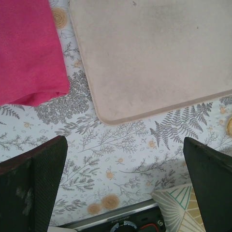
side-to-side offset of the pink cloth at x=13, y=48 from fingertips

Left 0.19 meters

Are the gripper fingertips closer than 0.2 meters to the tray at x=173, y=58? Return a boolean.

False

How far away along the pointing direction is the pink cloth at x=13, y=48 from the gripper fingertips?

Approx. 0.21 meters

